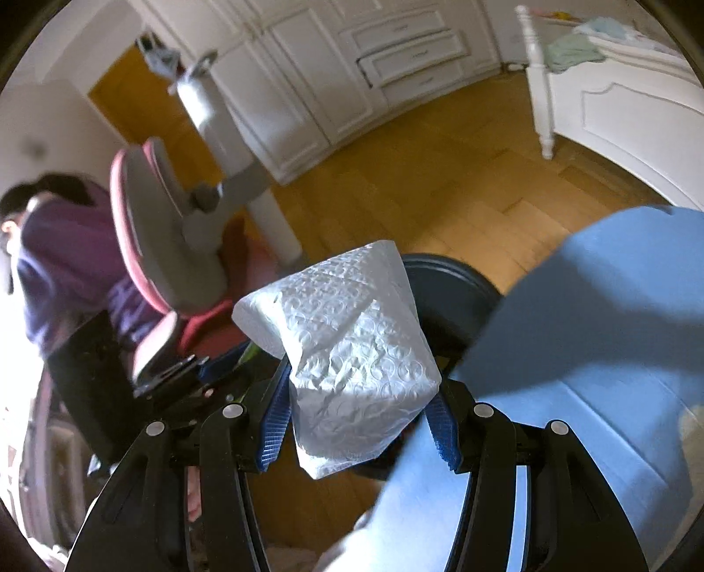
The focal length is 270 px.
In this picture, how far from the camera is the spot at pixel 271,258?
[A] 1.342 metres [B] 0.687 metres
B
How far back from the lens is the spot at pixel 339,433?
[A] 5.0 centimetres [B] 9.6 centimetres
B
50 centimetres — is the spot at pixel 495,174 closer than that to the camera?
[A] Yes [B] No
B
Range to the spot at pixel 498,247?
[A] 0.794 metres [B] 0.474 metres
A
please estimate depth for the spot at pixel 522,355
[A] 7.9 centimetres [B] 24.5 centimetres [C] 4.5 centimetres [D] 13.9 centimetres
D
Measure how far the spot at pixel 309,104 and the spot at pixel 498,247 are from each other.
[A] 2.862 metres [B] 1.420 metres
B
